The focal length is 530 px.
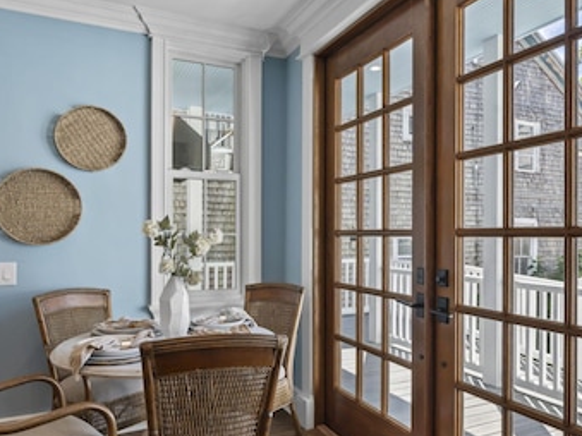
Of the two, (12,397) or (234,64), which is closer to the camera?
(12,397)

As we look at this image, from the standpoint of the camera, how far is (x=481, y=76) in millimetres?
2001

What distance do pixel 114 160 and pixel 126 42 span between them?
74 cm

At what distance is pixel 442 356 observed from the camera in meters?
2.17

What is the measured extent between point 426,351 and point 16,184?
2388mm

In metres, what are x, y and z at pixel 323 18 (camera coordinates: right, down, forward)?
(0.20, -1.14, 3.05)

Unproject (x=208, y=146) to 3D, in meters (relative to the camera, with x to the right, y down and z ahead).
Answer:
(-0.55, -0.48, 3.64)

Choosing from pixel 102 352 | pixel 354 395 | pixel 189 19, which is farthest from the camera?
pixel 189 19

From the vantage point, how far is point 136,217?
334cm

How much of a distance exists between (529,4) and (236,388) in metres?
1.63

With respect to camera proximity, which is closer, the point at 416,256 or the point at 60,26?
the point at 416,256

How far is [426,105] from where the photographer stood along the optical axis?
7.42 ft

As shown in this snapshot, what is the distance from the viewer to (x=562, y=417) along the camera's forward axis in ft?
5.31

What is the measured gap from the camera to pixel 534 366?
5.68ft

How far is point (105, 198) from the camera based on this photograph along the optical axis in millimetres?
3268

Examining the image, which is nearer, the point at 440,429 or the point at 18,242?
the point at 440,429

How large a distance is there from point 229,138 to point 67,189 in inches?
42.9

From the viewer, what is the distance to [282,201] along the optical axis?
147 inches

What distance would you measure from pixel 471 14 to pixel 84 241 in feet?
7.98

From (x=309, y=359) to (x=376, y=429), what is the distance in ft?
2.36

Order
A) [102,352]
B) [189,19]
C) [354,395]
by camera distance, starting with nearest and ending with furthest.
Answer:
[102,352]
[354,395]
[189,19]

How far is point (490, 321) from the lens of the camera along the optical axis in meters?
1.94

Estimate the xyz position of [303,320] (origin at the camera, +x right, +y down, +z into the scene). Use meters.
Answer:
(0.08, 0.65, 3.31)
